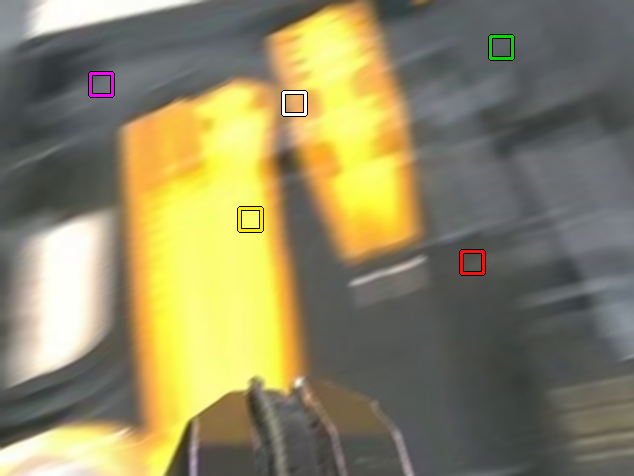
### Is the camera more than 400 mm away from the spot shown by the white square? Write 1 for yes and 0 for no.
0

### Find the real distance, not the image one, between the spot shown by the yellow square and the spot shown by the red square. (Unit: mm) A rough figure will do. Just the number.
58

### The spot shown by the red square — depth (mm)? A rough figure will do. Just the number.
188

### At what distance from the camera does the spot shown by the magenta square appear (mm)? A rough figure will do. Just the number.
259

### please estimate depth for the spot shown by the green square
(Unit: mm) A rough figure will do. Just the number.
245

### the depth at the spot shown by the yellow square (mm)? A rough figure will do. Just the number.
205

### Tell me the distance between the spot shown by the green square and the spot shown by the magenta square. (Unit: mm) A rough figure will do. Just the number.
129

